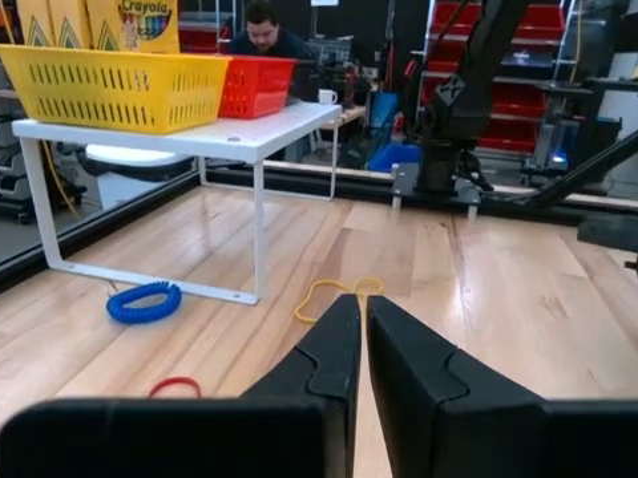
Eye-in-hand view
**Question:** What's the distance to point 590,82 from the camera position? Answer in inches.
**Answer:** 131.8

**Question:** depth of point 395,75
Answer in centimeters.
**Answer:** 366.2

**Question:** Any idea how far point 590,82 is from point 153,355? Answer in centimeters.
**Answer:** 401.6

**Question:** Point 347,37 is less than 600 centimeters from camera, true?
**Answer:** yes

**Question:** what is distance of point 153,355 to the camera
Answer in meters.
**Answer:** 0.304

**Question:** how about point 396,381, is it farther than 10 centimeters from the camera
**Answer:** no

